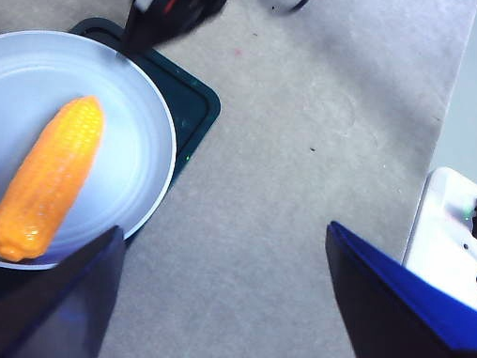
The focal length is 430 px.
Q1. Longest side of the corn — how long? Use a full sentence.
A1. The estimate for the length of the corn is 138 mm.

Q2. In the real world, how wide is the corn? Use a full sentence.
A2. The span of the corn from edge to edge is 46 mm.

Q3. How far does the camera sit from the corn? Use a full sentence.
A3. The camera is separated from the corn by 302 mm.

